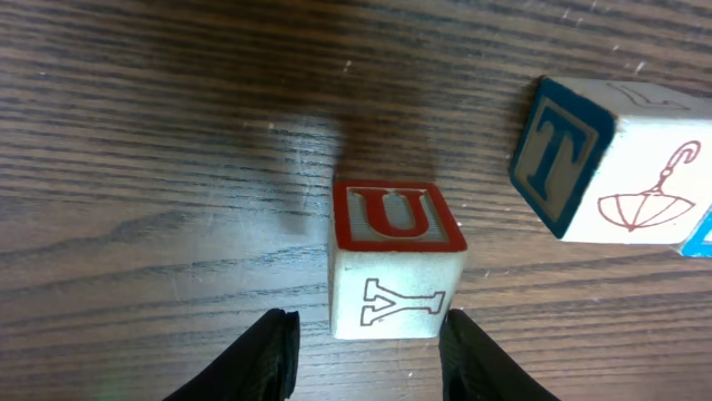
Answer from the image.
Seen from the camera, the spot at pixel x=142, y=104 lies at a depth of 8.7 cm.
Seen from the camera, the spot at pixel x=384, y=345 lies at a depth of 14.7 cm.
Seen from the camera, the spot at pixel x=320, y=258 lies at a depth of 11.9 cm.
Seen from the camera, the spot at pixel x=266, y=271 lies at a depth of 12.0 cm.
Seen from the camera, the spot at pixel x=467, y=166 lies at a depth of 10.3 cm.
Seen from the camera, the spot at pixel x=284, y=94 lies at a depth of 8.8 cm.
